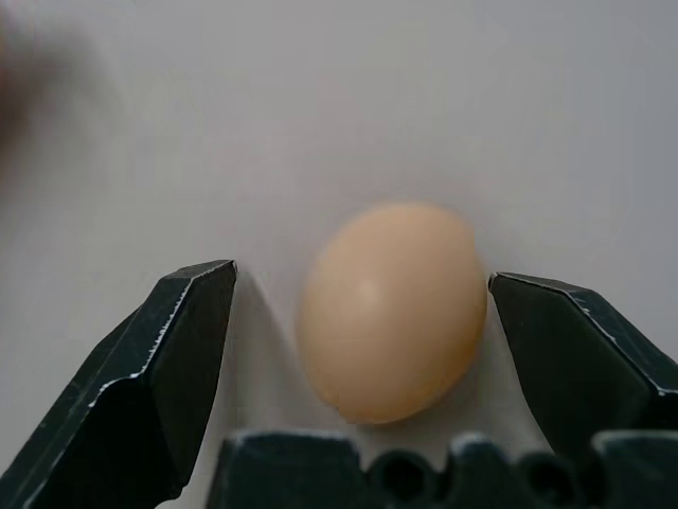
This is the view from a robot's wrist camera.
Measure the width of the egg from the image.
Close to 1.6 in.
